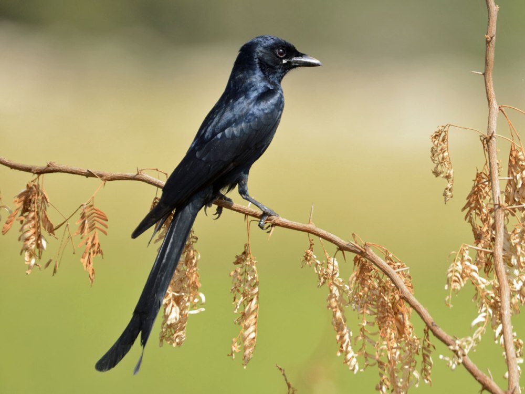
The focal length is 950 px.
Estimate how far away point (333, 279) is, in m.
0.51
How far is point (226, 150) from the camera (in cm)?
70.9
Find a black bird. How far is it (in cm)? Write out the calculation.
Location: (213, 169)
Endpoints: (105, 369), (284, 41)
Size in the image = √((284 - 105)² + (369 - 41)²) = 374 px
Real size ≈ 28.3 cm
Distance = focal length × real size / size in the image = 950 × 28.3 / 374 = 71.9 cm
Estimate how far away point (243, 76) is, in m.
0.79
